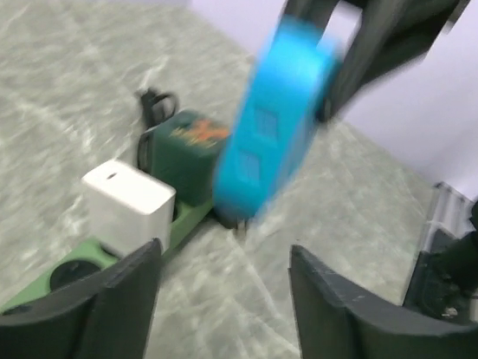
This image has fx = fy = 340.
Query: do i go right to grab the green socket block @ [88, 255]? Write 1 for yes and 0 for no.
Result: 0
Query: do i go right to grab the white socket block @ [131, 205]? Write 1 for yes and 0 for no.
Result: 0
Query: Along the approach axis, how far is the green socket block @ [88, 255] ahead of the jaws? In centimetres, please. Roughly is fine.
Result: That'd be 5 centimetres.
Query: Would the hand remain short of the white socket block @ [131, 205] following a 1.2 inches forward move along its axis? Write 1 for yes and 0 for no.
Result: 1
